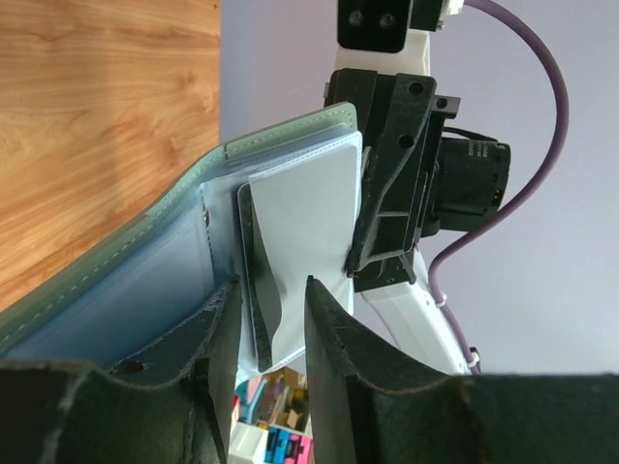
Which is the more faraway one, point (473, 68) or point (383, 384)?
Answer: point (473, 68)
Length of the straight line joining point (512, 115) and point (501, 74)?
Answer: approximately 6.4 centimeters
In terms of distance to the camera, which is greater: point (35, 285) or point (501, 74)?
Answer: point (501, 74)
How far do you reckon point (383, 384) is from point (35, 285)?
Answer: approximately 38.0 centimeters
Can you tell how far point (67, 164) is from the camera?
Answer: approximately 36.4 centimeters
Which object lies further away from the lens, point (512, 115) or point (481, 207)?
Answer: point (512, 115)
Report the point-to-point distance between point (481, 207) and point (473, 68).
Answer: approximately 39.3 centimeters
